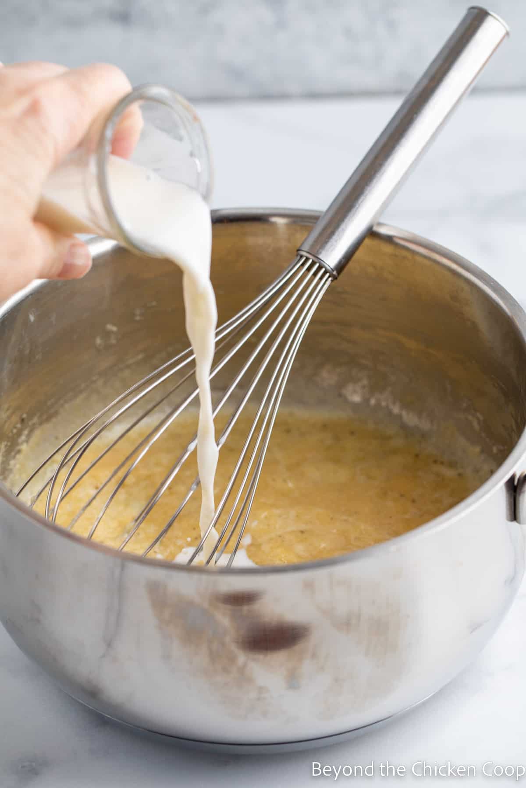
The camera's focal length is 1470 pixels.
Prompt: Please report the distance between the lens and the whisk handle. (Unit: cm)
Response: 56.3 centimeters

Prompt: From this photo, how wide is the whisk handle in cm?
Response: 1.7 centimeters

